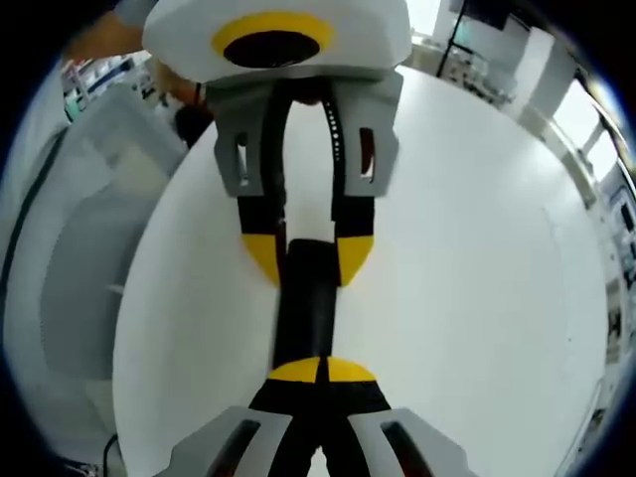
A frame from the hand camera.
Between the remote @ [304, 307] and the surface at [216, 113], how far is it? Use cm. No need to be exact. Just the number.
13

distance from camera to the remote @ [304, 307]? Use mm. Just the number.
137

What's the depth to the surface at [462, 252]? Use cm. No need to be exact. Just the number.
17

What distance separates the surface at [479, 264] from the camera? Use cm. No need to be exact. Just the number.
17

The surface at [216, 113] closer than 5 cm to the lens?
no

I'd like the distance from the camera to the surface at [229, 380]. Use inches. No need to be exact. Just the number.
5

